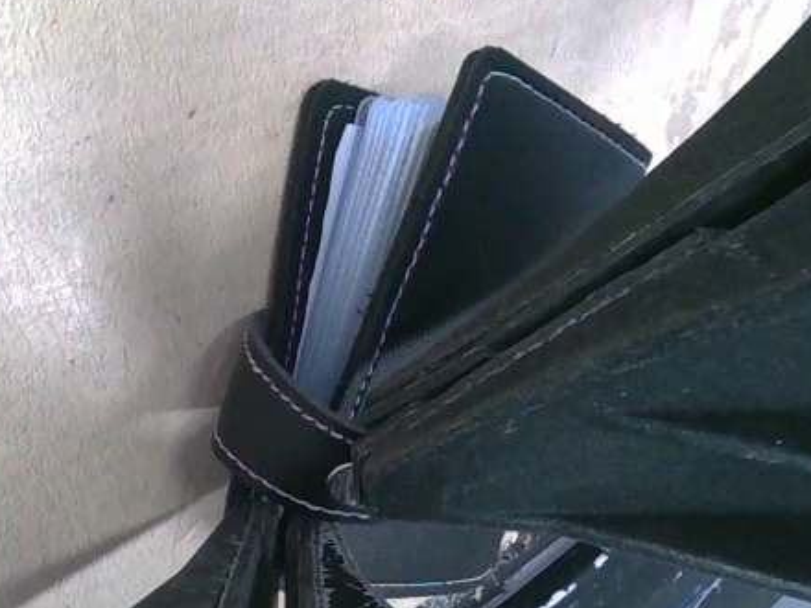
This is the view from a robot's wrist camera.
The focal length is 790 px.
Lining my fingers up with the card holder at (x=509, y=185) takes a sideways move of 4.2 centimetres right.
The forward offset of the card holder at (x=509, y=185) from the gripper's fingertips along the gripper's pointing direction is 4.6 centimetres.
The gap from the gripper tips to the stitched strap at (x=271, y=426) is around 2.5 centimetres.
